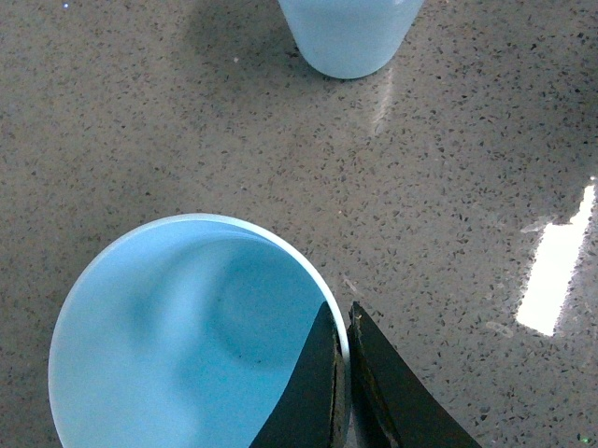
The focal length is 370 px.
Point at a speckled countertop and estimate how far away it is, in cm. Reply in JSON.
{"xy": [467, 168], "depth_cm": 18.8}
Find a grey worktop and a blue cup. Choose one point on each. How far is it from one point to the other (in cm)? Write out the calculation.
Grey worktop: pixel (141, 122), depth ≈ 20.9 cm
Blue cup: pixel (188, 346), depth ≈ 14.7 cm
Offset across the image ≈ 11.6 cm
Depth offset = 20.9 − 14.7 = 6.2 cm
Total distance = √(offset across the image² + depth offset²) = √(11.6² + 6.2²) = 13.2 cm
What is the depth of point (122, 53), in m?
0.21
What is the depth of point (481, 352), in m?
0.18
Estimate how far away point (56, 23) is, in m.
0.22
